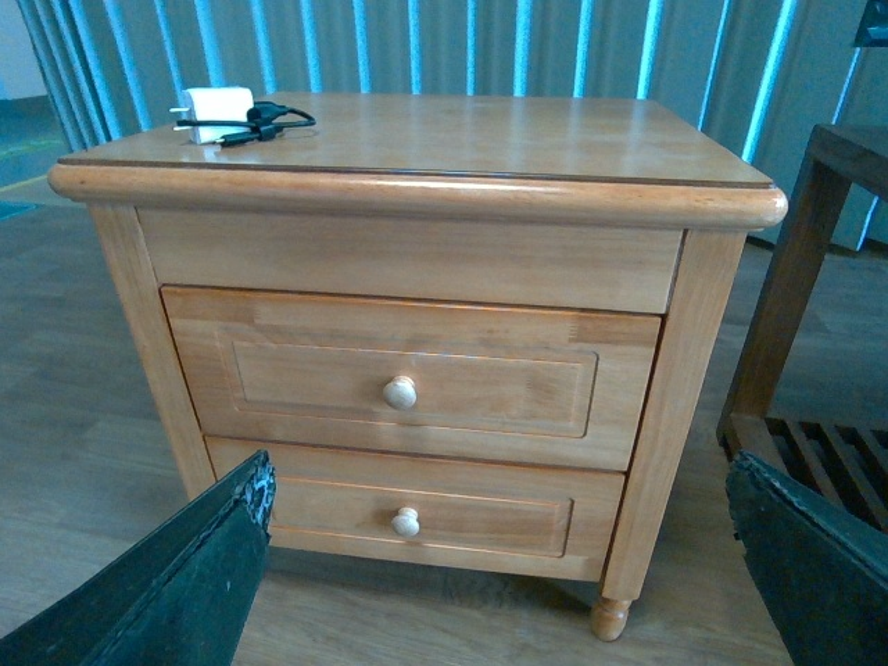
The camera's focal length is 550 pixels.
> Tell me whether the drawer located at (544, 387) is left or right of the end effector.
right
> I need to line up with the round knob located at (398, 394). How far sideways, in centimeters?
4 centimeters left
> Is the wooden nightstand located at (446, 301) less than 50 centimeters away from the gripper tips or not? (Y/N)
Y
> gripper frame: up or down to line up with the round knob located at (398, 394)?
down
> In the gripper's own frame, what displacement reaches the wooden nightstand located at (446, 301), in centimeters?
1 centimeter left, 10 centimeters down, 28 centimeters forward
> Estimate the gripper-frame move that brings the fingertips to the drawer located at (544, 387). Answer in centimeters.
7 centimeters right, 17 centimeters down, 27 centimeters forward
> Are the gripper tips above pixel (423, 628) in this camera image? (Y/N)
Y
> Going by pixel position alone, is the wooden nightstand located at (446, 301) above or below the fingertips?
above
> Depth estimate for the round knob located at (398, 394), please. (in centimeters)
42 centimeters
